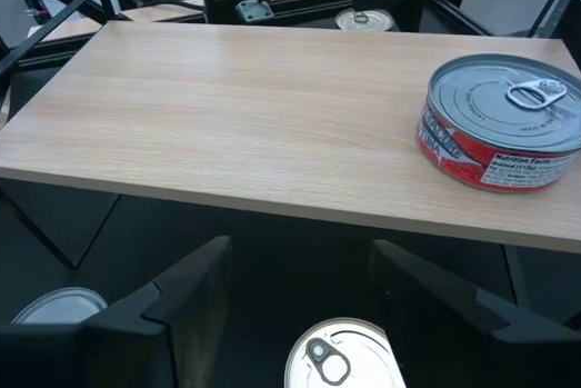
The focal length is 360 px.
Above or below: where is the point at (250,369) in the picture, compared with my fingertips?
below
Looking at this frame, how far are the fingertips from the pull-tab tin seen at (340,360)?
0.171 meters
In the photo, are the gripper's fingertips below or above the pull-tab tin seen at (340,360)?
above
